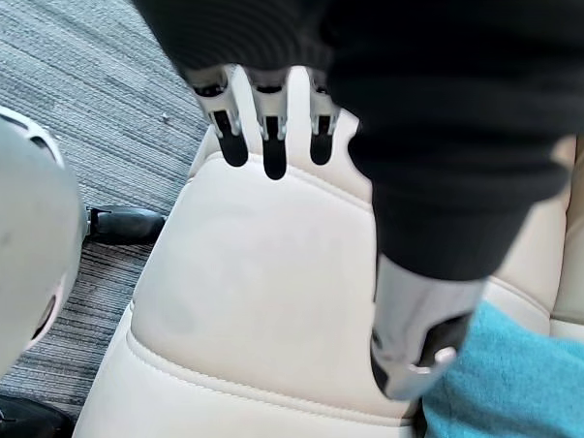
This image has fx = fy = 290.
Question: Find the depth of pixel 278,216. Answer in mm.
Answer: 238 mm.

Question: What is the depth value of the blue cushion near 511,392 (mm)?
Answer: 238 mm.

Question: Find the depth of pixel 180,296. Answer in mm.
Answer: 231 mm.

Question: As seen in the photo, which lies farther from the camera: pixel 130,119 or pixel 180,51?
Answer: Pixel 130,119.

Question: Please estimate how far the blue cushion near 511,392 lies from pixel 130,119. Answer in mm.
Answer: 675 mm.

Question: Depth-wise, pixel 213,241 or pixel 560,314: which comes first?
Answer: Pixel 213,241.

Question: Camera-to-pixel 390,276 range (mm)?
Answer: 67 mm.

Question: Now find how far pixel 278,216 is from pixel 180,296. Answer in mm.
Answer: 99 mm.

